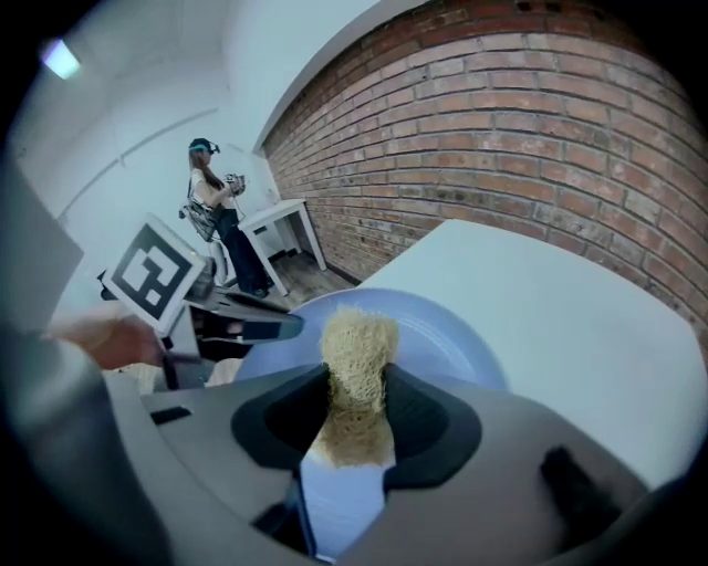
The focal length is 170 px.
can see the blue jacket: NO
person pixel: (x=210, y=199)
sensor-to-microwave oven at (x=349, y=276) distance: not in view
